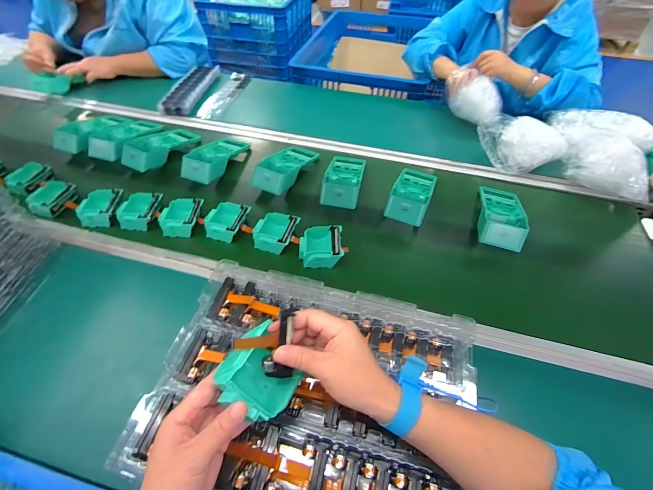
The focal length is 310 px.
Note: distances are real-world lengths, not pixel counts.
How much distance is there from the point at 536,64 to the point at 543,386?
916 millimetres

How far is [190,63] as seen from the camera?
1062mm

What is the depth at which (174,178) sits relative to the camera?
739 mm

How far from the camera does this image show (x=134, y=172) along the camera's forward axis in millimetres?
749

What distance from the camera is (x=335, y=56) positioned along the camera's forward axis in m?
1.477

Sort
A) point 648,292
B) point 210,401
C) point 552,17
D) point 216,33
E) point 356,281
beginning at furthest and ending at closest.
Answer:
point 216,33
point 552,17
point 648,292
point 356,281
point 210,401

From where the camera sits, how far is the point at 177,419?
0.915 ft

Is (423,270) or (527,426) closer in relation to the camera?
(423,270)

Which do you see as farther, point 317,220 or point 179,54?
point 179,54

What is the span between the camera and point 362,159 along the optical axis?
30.37 inches

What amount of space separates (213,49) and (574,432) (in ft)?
7.277

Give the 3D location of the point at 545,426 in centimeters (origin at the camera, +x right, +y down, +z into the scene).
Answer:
(49.4, 40.9, 69.4)

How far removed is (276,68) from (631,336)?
1.903m

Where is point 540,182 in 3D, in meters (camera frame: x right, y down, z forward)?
(0.524, -0.152, 0.753)

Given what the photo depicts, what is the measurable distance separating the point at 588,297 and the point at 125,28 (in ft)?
5.071

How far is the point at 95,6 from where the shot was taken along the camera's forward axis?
1035 mm

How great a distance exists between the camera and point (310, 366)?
0.954 ft

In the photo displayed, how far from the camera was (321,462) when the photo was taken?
32.6cm

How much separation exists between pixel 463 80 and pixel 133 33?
1063 mm

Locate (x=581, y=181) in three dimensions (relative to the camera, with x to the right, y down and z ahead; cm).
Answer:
(63.0, -15.6, 76.0)

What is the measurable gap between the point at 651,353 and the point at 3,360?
1160mm

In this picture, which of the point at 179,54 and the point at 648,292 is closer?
the point at 648,292

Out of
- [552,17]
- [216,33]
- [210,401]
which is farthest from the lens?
[216,33]
